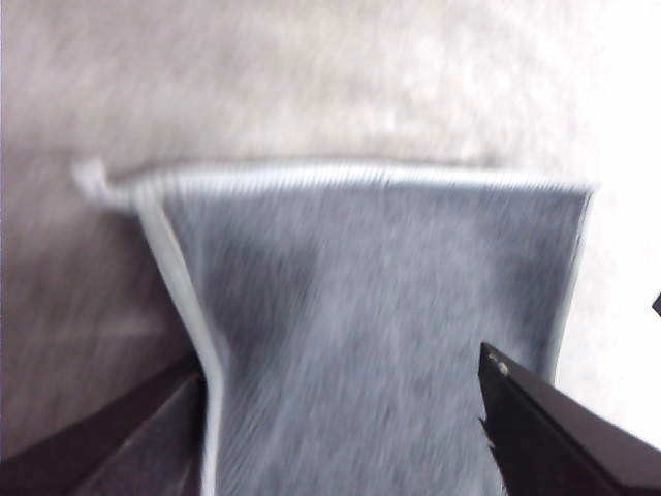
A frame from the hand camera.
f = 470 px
[request] Work out which of the surface at (499, 323) and the surface at (373, 50) is closer to the camera.
(A) the surface at (373, 50) (B) the surface at (499, 323)
[reply] A
[request] Work out which of the surface at (27, 266) and the surface at (471, 89) is closer to the camera.
(A) the surface at (471, 89) (B) the surface at (27, 266)
[reply] B
[request] Work out which of the surface at (201, 23) and the surface at (16, 358) is closer to the camera.
(A) the surface at (201, 23) (B) the surface at (16, 358)
[reply] B
